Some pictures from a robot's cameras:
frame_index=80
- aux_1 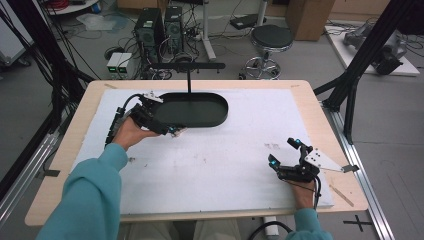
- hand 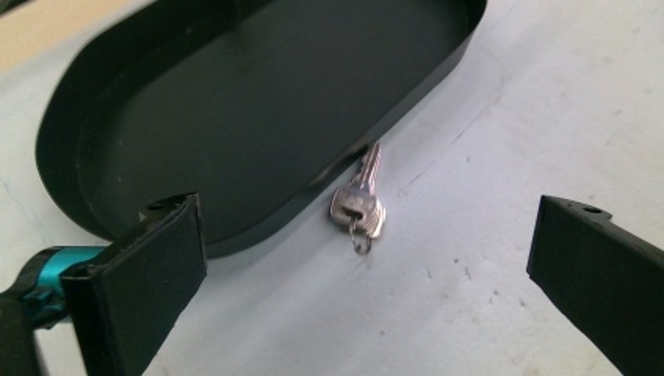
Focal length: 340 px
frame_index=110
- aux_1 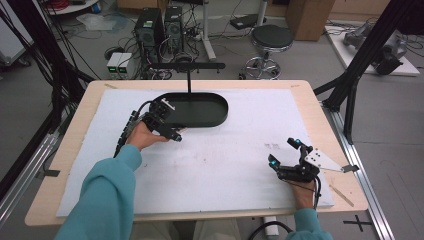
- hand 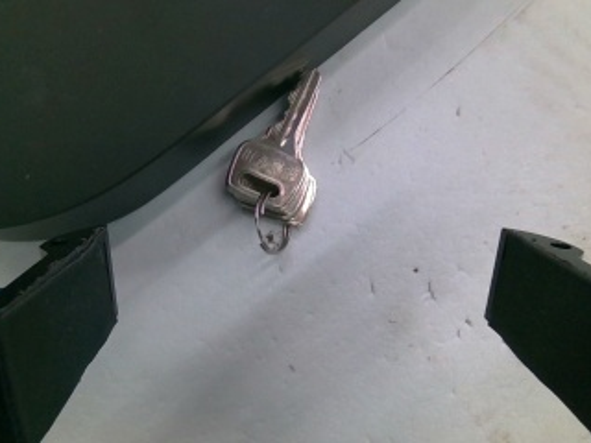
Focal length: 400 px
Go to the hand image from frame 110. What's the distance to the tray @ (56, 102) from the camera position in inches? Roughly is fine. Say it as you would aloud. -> five inches
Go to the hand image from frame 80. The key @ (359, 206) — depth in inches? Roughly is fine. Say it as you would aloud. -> seven inches
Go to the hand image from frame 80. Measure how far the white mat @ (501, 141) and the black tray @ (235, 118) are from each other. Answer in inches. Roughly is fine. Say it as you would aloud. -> seven inches
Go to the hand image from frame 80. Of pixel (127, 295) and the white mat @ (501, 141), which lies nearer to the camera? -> pixel (127, 295)
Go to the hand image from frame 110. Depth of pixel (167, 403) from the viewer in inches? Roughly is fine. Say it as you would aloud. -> five inches
